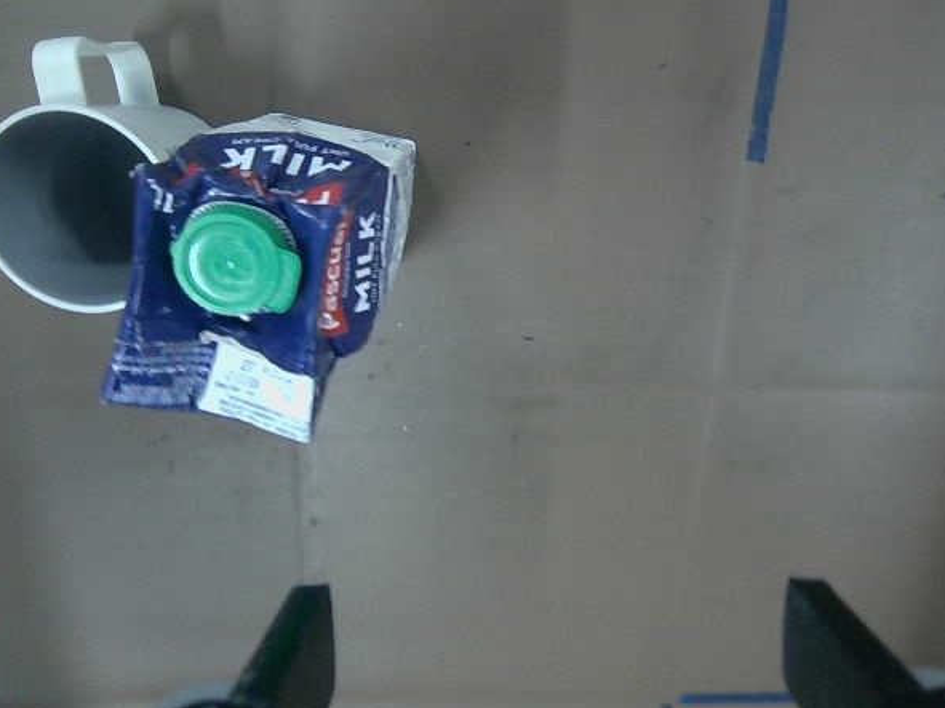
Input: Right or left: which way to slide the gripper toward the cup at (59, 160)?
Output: Left.
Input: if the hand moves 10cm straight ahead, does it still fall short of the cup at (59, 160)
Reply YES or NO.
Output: YES.
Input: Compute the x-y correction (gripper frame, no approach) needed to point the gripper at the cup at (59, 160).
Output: 20.4cm to the left and 11.6cm up.
